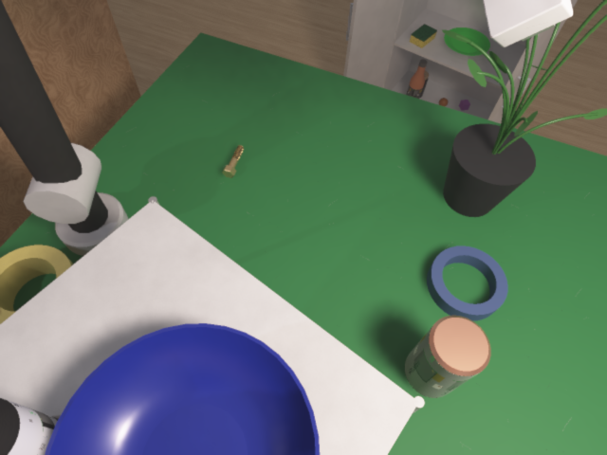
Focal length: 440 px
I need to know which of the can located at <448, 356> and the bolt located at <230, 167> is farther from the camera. It's the bolt.
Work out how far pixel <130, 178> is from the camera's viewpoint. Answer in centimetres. It's roughly 71.8 cm from the lens.
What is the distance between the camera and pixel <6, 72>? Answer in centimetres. It's roughly 39.6 cm from the lens.
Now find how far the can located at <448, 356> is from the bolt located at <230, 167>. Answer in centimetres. Somewhere around 44.1 cm.
